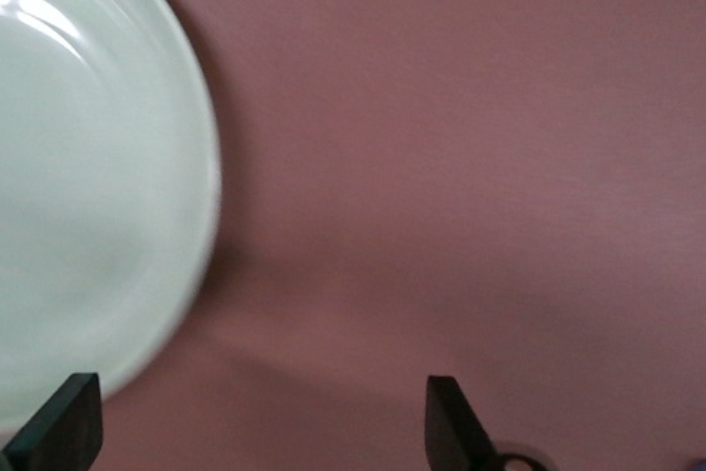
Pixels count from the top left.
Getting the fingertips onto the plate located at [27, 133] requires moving 3.6 in to the left, 3.2 in up and 2.0 in forward.
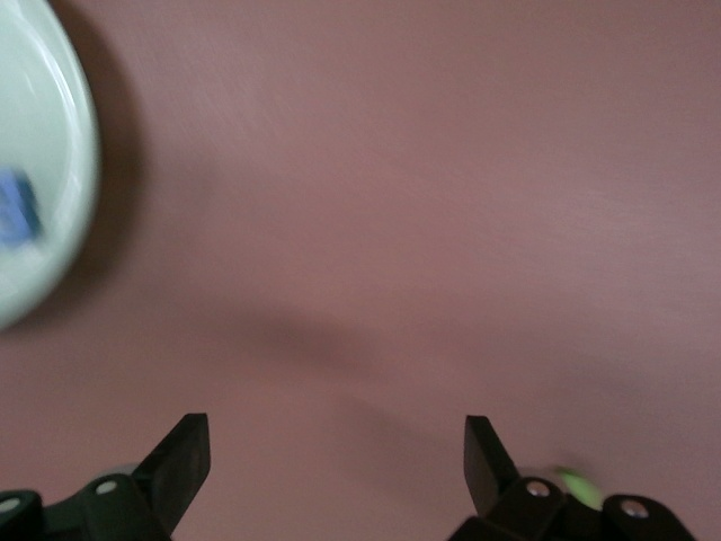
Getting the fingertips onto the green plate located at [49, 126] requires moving 5.9 in to the left, 5.2 in up and 2.6 in forward.
